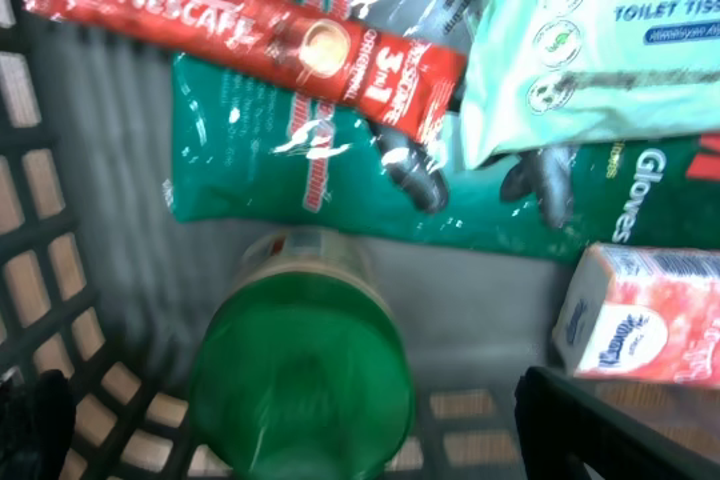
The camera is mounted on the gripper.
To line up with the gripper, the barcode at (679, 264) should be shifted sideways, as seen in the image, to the left.
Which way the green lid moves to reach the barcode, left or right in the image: right.
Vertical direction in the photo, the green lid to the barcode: up.
